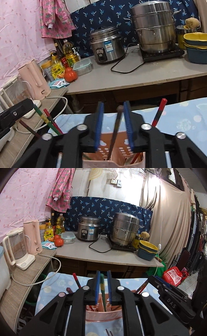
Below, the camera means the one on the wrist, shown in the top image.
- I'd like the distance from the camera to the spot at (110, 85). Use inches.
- 23.8 inches from the camera.
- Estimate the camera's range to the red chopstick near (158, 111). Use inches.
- It's 6.7 inches away.
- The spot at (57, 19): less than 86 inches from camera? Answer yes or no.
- yes
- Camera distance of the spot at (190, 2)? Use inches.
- The spot at (190, 2) sits about 21.8 inches away.
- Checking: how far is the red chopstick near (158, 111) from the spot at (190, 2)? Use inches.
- Close to 39.2 inches.
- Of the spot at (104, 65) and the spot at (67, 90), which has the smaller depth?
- The spot at (67, 90), by the look of it.
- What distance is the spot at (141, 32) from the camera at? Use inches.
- Close to 24.4 inches.
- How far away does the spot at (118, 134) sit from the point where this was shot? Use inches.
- 8.5 inches or so.
